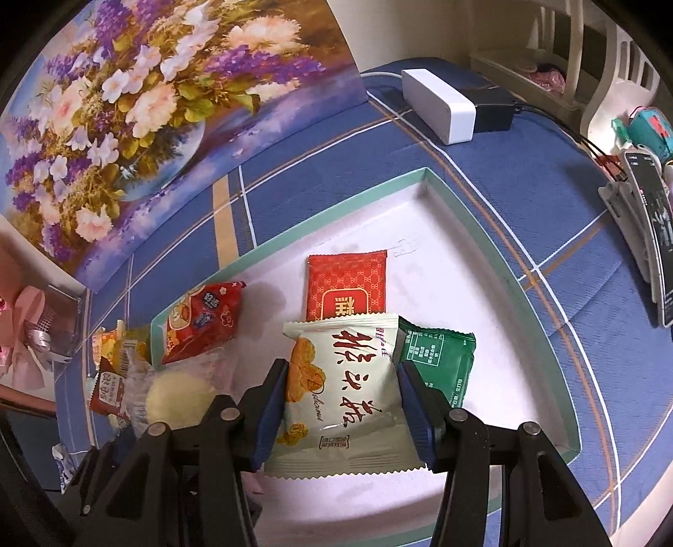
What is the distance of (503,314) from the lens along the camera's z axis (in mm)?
150

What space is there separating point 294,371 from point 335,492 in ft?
0.375

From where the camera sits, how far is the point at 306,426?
0.094 meters

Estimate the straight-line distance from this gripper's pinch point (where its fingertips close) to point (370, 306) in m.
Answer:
0.054

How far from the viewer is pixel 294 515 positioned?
144 millimetres

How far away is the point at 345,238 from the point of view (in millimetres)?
204

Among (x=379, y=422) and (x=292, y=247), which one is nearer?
(x=379, y=422)

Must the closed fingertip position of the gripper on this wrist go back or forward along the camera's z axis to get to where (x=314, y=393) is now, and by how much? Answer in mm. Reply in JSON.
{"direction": "back", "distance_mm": 29}

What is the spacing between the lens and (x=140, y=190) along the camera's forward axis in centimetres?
25.7

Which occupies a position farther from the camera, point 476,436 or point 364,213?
point 364,213

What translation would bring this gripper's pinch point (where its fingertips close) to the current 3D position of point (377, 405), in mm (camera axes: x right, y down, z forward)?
(14, 9, -29)

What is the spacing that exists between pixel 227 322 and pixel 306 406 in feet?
0.368

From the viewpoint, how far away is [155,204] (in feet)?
0.934

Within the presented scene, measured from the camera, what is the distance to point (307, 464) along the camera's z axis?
8.6 cm

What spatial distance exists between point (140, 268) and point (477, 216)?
1.410ft

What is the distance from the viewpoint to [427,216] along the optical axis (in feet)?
0.625

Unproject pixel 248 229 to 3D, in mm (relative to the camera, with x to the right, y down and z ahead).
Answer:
(-94, -69, 246)

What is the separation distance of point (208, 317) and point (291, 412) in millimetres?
98

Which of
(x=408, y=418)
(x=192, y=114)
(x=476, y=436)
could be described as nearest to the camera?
(x=476, y=436)

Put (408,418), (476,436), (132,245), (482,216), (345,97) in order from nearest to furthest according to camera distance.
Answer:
(476,436)
(408,418)
(482,216)
(345,97)
(132,245)

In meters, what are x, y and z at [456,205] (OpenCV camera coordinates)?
(0.082, -0.064, 0.162)

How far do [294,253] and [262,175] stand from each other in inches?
5.27

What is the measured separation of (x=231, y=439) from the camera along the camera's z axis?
66mm

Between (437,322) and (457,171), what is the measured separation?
0.468 ft

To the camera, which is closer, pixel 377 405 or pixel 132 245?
pixel 377 405

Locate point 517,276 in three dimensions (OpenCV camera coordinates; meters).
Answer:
(0.130, -0.014, 0.157)

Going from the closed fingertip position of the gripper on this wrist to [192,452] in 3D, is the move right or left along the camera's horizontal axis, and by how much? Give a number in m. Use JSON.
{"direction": "left", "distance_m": 0.048}
